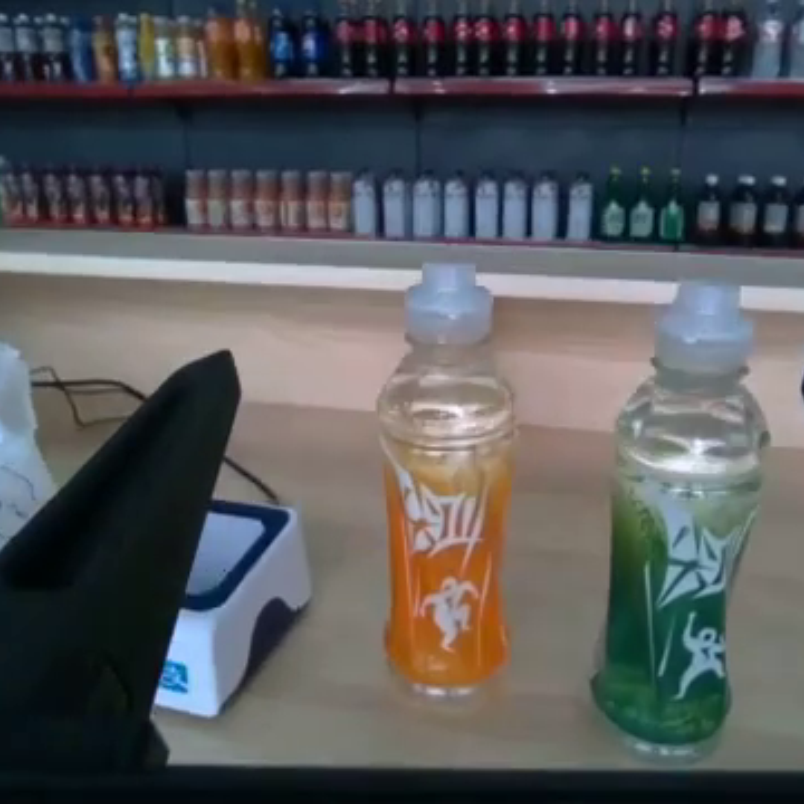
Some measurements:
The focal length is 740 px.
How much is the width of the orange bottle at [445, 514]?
0.058 m
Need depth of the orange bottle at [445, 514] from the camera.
0.337 m
